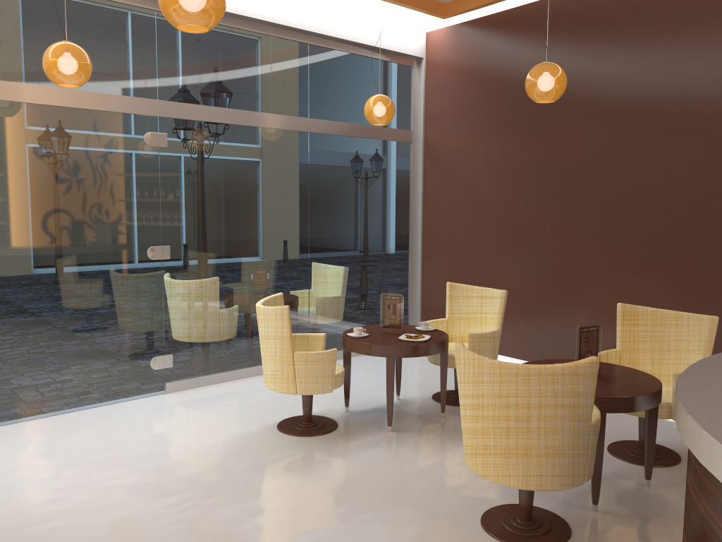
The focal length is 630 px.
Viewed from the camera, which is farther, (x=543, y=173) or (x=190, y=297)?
(x=543, y=173)

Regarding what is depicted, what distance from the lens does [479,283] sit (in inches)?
279

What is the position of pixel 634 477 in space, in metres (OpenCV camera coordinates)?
(1.76, 1.33, 4.03)

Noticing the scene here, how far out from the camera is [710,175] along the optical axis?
16.4ft

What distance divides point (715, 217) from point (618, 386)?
216cm

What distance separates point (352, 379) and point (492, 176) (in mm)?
2678

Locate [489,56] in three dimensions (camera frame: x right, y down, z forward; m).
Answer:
(1.40, -2.33, 6.80)

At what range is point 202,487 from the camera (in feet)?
12.6

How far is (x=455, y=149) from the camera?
7.24 meters

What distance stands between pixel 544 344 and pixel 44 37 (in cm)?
531

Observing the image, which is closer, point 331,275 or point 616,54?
point 616,54

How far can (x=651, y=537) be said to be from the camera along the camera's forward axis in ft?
10.8

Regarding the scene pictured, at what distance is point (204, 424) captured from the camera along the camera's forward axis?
4950 mm

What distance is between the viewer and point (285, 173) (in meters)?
6.42

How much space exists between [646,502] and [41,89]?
5.15 meters

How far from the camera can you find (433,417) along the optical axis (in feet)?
16.9

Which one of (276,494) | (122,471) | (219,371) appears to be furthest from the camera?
(219,371)

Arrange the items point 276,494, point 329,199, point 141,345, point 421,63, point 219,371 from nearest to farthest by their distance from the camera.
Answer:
point 276,494
point 141,345
point 219,371
point 329,199
point 421,63

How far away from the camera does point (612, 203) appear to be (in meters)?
5.78

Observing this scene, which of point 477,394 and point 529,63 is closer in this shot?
point 477,394

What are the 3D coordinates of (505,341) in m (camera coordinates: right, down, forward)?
(1.59, 0.77, 6.86)

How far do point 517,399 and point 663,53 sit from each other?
3838 millimetres

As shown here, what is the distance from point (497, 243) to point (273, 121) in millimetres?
2727
